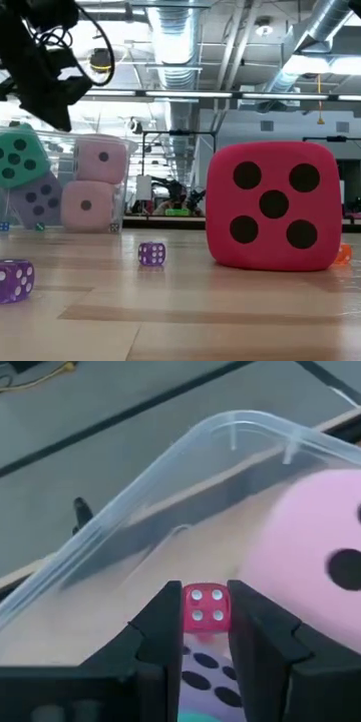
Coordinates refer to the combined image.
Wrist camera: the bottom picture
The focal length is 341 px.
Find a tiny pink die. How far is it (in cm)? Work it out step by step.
Location: (205, 608)
Endpoints: (206, 582), (206, 633)
Size in the image = 633 − 582 = 51 px
Real size ≈ 1.5 cm
Distance = focal length × real size ÷ size in the image = 341 × 1.5 ÷ 51 = 10.0 cm
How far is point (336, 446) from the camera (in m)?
0.173
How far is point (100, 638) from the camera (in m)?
0.296
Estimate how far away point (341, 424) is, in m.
0.366
